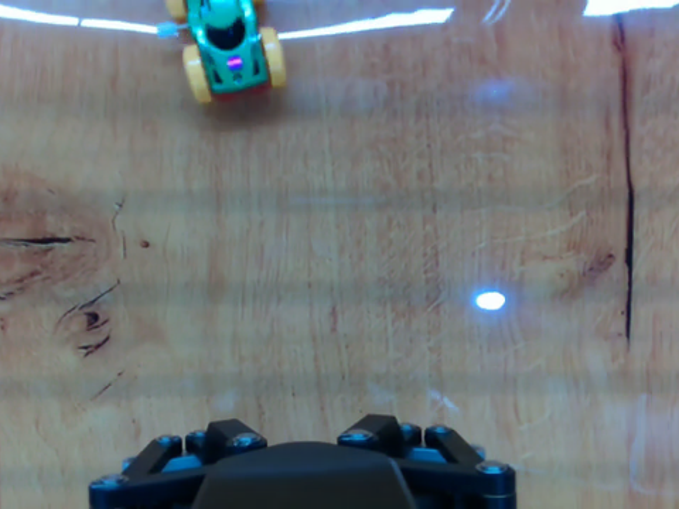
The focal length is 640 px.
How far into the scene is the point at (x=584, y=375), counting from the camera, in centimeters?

28.6

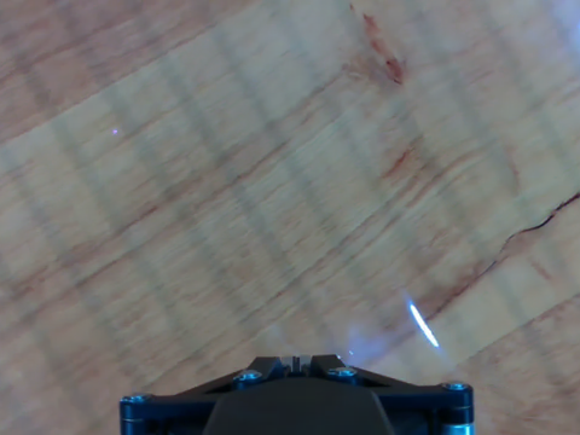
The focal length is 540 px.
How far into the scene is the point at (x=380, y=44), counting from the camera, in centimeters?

36.6

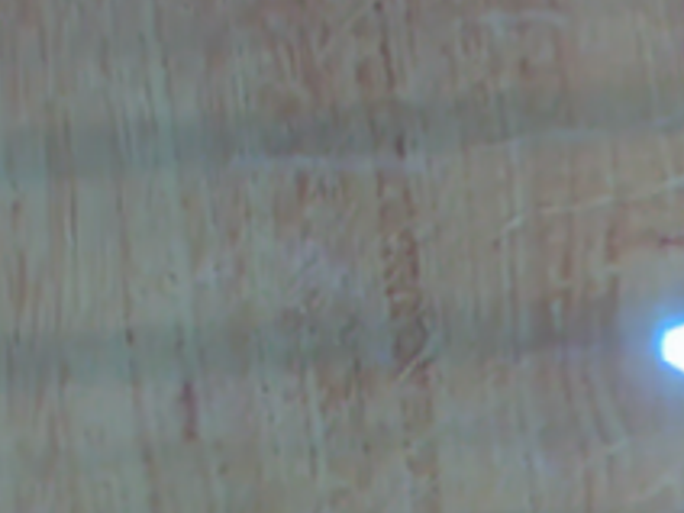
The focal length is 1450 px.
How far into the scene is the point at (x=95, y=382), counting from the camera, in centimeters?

27.9

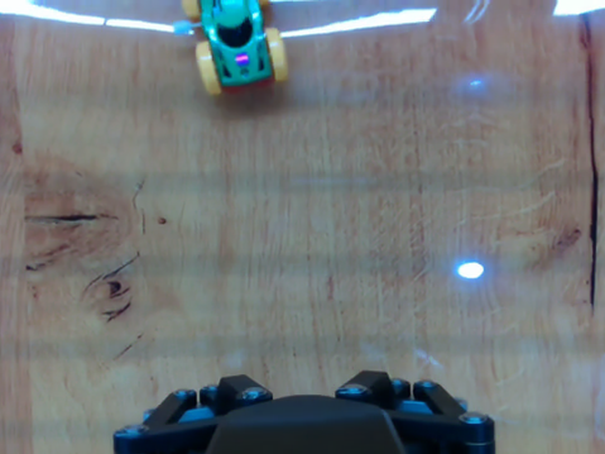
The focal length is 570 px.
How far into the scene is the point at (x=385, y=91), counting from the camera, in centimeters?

27.2

